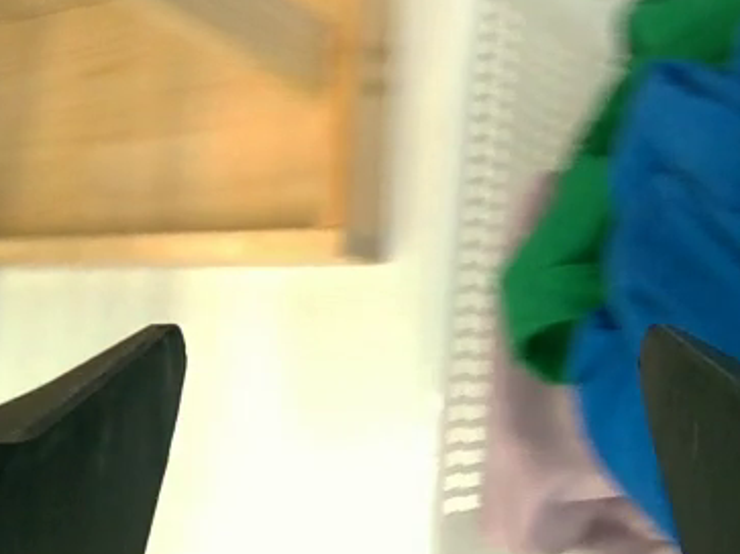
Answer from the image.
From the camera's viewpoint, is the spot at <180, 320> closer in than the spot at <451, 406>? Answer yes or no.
no
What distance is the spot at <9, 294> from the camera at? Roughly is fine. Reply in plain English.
The estimated depth of the spot at <9, 294> from the camera is 670 millimeters.
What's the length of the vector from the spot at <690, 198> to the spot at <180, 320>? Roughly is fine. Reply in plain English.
The vector from the spot at <690, 198> to the spot at <180, 320> has a length of 389 millimeters.
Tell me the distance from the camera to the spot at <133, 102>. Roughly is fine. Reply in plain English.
The range from the camera to the spot at <133, 102> is 624 millimeters.
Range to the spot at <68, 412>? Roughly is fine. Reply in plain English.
The depth of the spot at <68, 412> is 104 millimeters.
